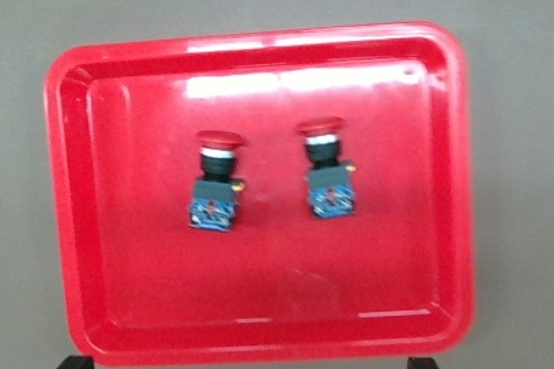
I'm curious how wide the red tray is.
Answer:
Around 32.9 cm
Camera-to-red tray range?
Answer:
Around 45.0 cm
